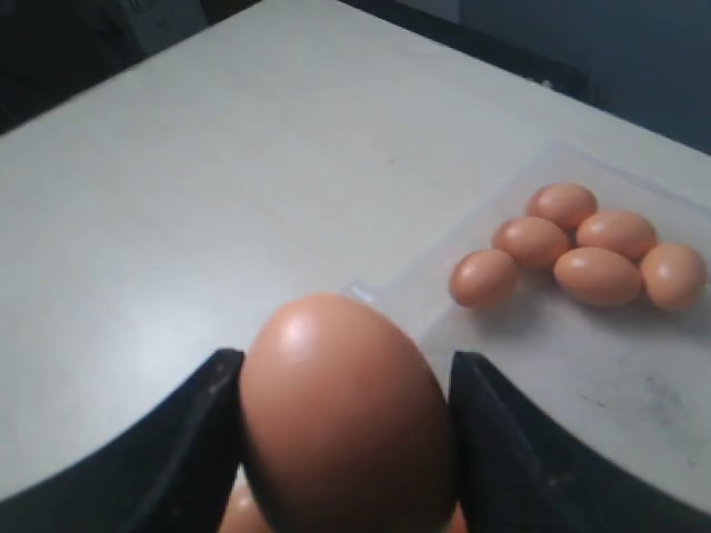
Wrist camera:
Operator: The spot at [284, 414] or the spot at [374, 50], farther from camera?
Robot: The spot at [374, 50]
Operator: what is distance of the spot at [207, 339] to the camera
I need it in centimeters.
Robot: 45.2 centimeters
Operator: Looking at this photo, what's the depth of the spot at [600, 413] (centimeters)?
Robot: 36.9 centimeters
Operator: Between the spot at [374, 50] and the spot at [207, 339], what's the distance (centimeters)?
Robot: 44.8 centimeters
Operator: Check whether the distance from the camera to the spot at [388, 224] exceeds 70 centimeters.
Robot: No
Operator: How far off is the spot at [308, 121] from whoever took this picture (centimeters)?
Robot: 63.4 centimeters
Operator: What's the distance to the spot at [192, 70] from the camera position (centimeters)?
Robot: 74.2 centimeters
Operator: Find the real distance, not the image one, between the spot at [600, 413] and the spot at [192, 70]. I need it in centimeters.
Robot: 63.7 centimeters
